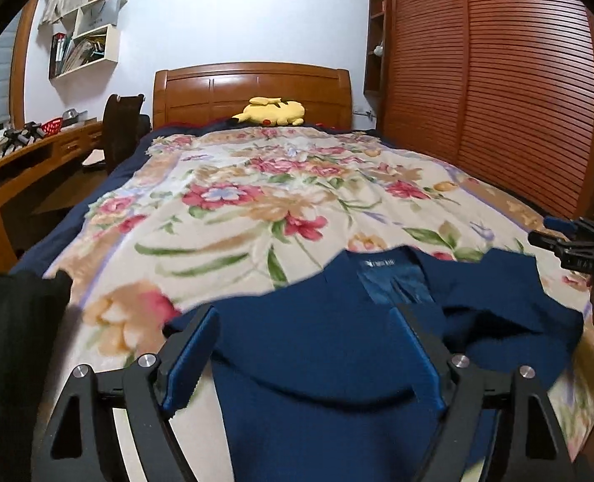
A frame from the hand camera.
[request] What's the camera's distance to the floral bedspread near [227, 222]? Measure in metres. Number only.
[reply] 0.484
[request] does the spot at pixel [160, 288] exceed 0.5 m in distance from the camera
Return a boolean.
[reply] false
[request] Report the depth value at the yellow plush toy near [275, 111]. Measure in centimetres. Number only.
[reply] 144.0
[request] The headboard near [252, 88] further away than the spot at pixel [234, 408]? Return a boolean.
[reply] true
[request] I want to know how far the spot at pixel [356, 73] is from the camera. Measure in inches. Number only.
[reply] 65.6
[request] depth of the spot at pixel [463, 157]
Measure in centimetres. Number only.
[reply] 93.7
